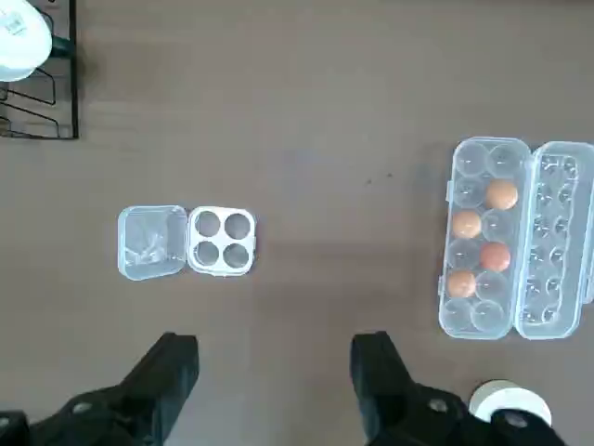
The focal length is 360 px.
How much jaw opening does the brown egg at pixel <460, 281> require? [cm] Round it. Around 4 cm across.
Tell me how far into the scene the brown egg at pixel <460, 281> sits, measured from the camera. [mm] Its depth is about 535 mm.
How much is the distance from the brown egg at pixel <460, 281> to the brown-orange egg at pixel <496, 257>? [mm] It comes to 63 mm.
